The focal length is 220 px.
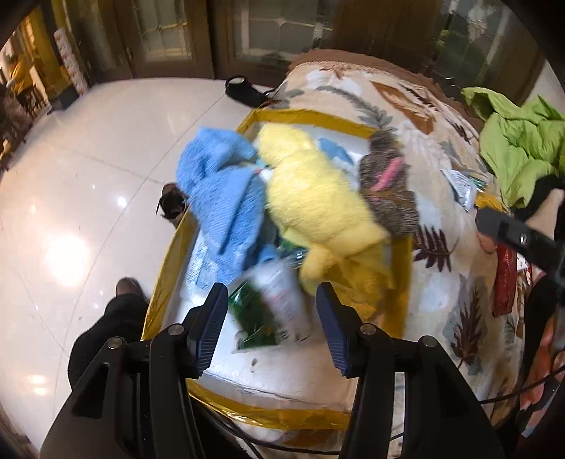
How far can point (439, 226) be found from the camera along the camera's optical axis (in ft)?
0.73

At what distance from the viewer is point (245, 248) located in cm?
14.5

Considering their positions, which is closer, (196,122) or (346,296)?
(346,296)

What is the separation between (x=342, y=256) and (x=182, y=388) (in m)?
0.11

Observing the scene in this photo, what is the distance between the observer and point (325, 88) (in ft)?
1.05

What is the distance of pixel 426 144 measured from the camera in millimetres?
278

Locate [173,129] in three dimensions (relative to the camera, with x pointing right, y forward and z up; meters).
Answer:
(-0.463, 0.869, 0.478)

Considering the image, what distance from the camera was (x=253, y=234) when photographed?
0.15m

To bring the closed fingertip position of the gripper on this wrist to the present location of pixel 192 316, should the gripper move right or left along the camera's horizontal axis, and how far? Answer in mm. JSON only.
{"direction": "left", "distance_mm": 34}

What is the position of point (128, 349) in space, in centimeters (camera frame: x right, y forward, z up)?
(-5.7, 6.3, -4.7)

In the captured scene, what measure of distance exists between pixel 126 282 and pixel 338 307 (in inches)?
26.04

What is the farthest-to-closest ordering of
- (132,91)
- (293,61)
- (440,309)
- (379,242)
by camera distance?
(132,91) → (293,61) → (440,309) → (379,242)

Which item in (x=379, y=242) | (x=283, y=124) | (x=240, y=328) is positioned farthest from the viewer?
(x=283, y=124)

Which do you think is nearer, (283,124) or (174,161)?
(283,124)

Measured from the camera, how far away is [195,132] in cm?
85.7

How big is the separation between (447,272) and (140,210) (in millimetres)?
851

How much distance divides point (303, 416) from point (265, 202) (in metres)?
0.16

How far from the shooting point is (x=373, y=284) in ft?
0.44

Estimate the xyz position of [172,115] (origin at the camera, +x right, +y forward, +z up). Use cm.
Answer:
(-50.8, 91.9, 59.2)

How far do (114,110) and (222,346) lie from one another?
1594 mm

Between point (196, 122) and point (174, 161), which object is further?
point (196, 122)

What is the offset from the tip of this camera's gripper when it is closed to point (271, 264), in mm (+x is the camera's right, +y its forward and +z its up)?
(0, 23, 11)

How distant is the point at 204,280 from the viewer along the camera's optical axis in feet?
0.58

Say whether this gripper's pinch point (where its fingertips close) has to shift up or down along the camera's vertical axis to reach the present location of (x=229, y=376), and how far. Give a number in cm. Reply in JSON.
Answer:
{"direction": "down", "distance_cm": 9.0}

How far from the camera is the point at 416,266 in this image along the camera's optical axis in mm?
203

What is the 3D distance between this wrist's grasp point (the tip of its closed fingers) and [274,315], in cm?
2.6

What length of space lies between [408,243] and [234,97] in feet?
3.47
